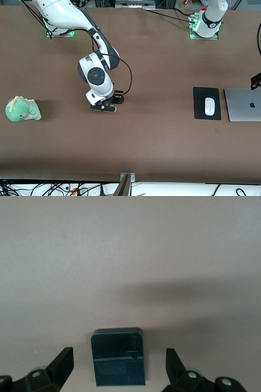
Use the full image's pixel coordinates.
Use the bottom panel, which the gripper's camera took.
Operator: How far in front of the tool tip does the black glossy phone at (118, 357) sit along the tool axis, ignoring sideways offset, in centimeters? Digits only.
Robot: 5.0
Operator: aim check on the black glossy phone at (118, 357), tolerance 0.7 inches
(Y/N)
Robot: N.
